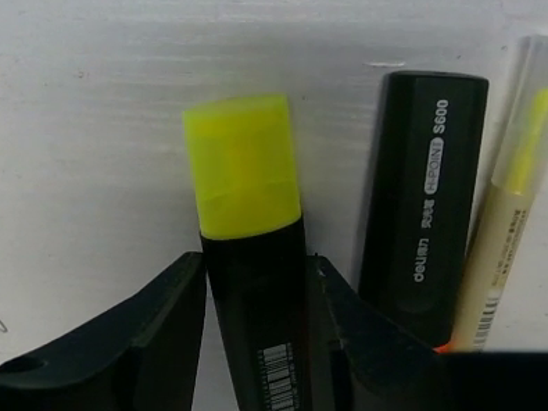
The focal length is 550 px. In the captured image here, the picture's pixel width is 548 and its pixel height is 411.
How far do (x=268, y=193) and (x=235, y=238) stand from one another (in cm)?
1.4

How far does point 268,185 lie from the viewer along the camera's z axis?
0.436 ft

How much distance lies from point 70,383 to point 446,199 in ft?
0.34

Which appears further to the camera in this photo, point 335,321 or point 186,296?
point 186,296

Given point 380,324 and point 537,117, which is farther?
point 537,117

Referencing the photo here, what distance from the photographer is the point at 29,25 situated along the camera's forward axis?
0.13 metres

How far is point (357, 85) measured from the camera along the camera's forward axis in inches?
5.42

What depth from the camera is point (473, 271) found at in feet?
0.50

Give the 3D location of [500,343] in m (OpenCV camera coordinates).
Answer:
(0.069, 0.042, 0.166)

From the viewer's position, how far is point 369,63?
135 millimetres

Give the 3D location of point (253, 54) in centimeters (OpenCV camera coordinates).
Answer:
(-0.5, -3.7, 13.5)

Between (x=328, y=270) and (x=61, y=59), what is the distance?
3.33 inches

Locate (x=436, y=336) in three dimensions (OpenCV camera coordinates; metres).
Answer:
(0.045, 0.036, 0.149)

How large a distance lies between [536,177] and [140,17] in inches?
4.25

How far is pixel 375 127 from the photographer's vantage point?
0.14m

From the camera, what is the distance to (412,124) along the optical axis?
0.427 feet

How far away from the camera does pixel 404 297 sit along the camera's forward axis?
144mm

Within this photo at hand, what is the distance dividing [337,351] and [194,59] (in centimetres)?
8.4

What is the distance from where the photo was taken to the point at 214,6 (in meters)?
0.13

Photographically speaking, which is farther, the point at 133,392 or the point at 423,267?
the point at 423,267

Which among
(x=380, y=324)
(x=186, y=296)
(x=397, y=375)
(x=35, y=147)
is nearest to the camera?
(x=397, y=375)

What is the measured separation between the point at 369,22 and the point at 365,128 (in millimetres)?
26

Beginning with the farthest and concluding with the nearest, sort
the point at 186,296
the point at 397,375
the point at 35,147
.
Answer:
the point at 35,147, the point at 186,296, the point at 397,375
